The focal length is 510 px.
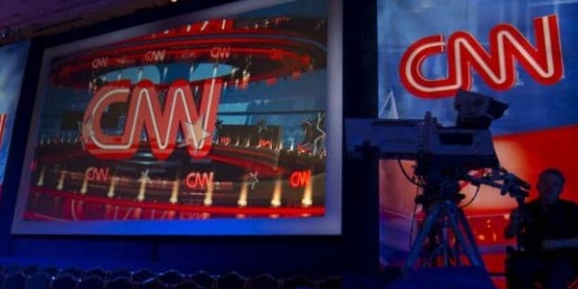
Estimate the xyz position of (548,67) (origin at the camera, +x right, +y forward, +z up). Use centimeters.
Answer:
(199, 386, 59)

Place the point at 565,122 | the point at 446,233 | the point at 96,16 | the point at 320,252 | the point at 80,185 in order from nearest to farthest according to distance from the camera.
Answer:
1. the point at 446,233
2. the point at 565,122
3. the point at 320,252
4. the point at 80,185
5. the point at 96,16

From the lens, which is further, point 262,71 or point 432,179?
point 262,71

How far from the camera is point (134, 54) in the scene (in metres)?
5.99

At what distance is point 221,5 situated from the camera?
5.62 meters

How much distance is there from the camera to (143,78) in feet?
18.9

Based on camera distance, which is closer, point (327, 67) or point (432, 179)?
point (432, 179)

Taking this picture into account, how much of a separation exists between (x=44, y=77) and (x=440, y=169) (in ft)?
19.1

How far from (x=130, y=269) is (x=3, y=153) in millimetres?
2931

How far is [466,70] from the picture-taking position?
412 cm

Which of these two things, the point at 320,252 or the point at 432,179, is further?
the point at 320,252

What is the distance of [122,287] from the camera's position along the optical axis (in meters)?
4.79

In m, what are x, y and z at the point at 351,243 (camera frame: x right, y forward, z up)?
(0.54, 4.38, -0.85)

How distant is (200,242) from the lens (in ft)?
16.5

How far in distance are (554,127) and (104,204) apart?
4.39m

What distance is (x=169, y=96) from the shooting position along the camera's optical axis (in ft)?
18.1

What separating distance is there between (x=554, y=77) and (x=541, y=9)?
58cm

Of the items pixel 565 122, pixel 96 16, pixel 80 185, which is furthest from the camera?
pixel 96 16

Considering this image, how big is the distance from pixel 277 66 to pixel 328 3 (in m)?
0.79

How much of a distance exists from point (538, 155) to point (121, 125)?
420 centimetres

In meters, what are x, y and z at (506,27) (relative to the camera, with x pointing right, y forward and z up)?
(1.75, 4.06, 0.94)

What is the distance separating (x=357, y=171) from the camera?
14.8ft

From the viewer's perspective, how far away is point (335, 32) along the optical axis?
189 inches
